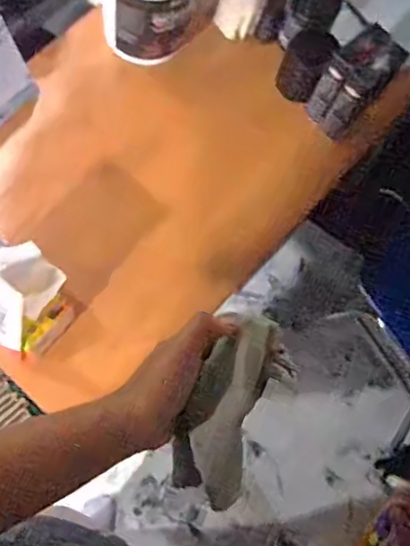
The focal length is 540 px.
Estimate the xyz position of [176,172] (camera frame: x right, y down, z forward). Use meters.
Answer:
(-0.057, -0.188, 1.052)

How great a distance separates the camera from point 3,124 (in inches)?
40.91

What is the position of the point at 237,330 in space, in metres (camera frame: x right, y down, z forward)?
(0.025, 0.048, 0.433)

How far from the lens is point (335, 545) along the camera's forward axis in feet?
5.196

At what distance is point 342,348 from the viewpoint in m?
1.826

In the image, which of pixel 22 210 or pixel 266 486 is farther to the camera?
pixel 266 486

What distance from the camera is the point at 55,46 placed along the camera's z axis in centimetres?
116.8

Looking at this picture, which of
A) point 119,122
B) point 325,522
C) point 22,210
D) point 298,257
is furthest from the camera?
point 298,257

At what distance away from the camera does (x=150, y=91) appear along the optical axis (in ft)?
3.723

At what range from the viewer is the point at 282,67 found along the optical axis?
1170 millimetres

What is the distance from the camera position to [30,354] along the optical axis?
34.29 inches

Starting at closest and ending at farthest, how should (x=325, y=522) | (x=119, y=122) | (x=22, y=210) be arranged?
1. (x=22, y=210)
2. (x=119, y=122)
3. (x=325, y=522)

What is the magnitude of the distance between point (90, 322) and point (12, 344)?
151 millimetres

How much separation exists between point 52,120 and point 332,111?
53.2 centimetres

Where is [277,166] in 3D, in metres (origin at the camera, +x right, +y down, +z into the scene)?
(0.133, -0.195, 1.058)

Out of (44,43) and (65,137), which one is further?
(44,43)

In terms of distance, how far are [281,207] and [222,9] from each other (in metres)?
0.460

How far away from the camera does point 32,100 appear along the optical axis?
1.062 metres

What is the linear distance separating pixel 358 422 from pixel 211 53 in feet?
3.859

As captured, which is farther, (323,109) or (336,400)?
(336,400)

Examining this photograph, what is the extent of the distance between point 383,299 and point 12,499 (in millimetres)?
1535

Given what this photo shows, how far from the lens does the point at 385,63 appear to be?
1038 mm

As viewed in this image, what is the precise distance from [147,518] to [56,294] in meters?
1.017
